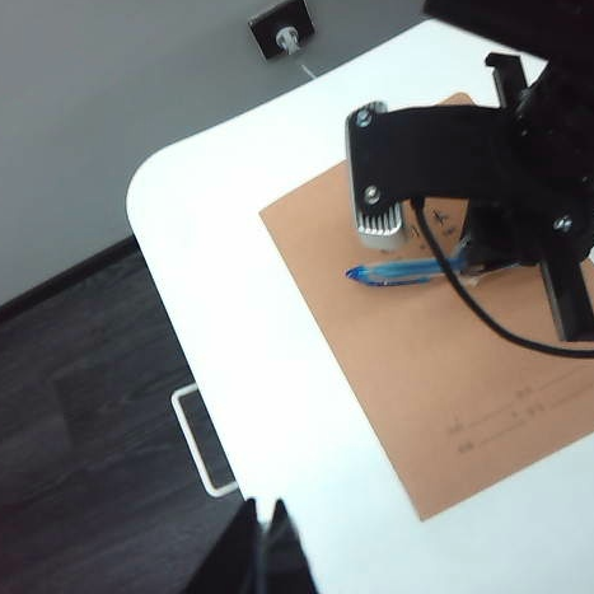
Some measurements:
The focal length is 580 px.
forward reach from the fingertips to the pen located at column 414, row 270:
0.274m
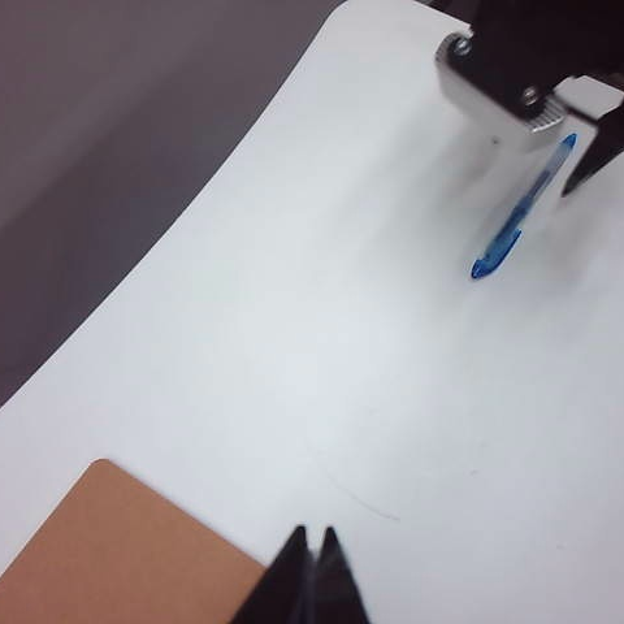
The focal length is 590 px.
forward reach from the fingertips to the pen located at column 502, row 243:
0.321m
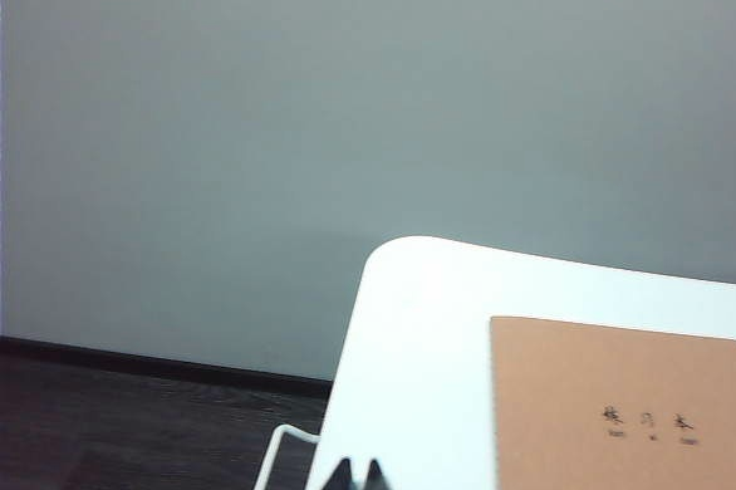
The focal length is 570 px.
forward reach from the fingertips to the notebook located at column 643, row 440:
0.180m
